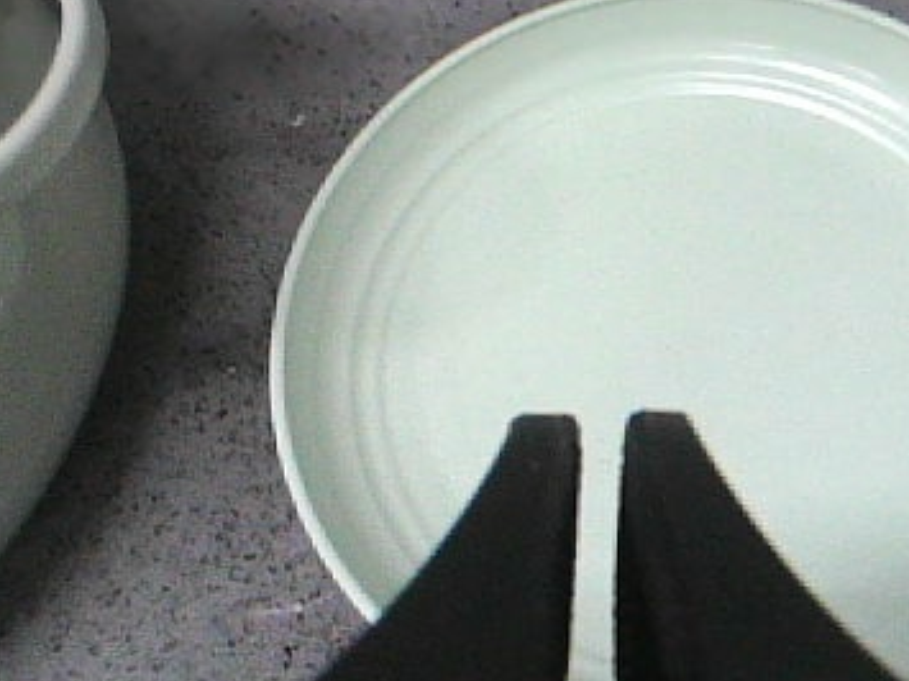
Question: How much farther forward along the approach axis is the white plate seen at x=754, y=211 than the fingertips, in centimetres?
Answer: 20.9

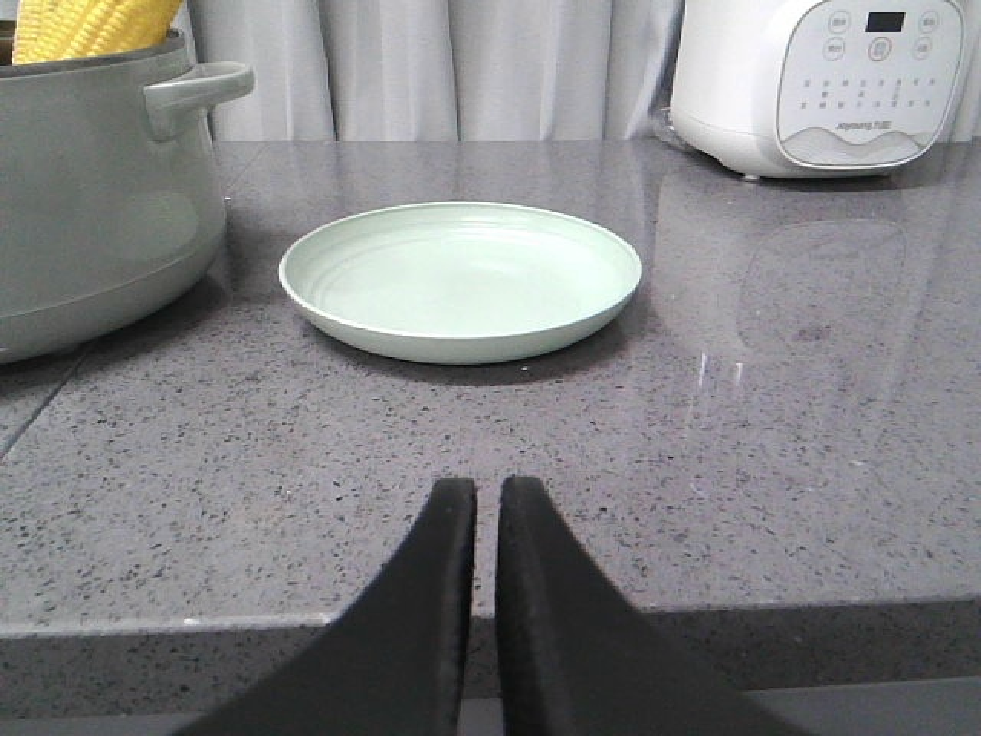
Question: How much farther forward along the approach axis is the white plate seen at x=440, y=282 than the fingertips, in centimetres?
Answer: 33.0

